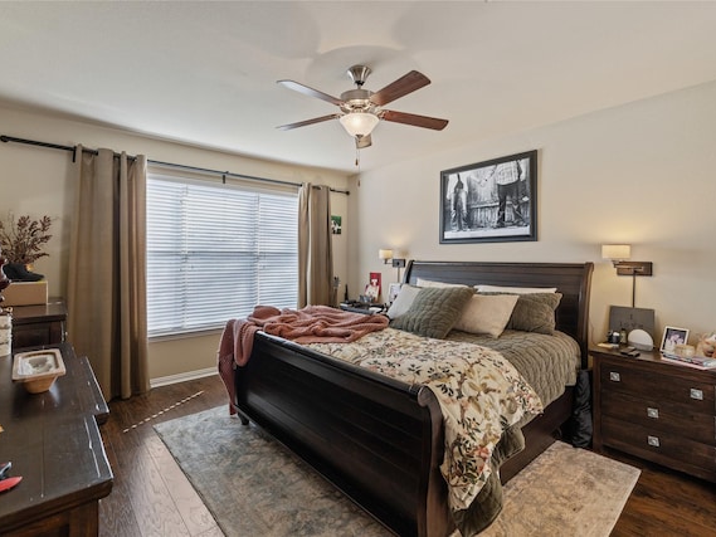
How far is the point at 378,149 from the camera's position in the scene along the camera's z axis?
4.03 metres

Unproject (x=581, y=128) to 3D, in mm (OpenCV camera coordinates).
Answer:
(1908, -1190, 3033)

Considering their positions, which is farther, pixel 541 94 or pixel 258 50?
pixel 541 94

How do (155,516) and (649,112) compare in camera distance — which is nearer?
(155,516)

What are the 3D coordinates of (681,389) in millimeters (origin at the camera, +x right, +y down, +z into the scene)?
(2025, 755, 2224)

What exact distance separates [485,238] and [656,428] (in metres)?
2.03

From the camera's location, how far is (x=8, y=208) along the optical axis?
3053 millimetres

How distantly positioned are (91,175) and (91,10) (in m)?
1.98

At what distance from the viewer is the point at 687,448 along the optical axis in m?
2.19

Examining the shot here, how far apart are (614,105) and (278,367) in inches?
128

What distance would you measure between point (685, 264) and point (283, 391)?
9.75 ft

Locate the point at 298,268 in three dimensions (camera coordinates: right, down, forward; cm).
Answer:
(-79, 0, 483)

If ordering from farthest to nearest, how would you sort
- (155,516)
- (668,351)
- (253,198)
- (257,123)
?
(253,198) → (257,123) → (668,351) → (155,516)

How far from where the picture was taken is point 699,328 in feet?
8.13

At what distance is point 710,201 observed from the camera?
2.44 metres

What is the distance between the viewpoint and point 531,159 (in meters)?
3.32

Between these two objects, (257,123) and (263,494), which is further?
(257,123)

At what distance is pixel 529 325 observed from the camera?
9.28 ft

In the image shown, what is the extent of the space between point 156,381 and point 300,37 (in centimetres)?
360

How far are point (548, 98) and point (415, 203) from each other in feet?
6.31

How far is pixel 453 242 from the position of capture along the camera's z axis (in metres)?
3.97

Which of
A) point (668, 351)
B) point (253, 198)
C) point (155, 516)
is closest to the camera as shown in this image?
point (155, 516)

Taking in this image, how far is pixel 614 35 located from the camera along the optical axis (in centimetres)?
193
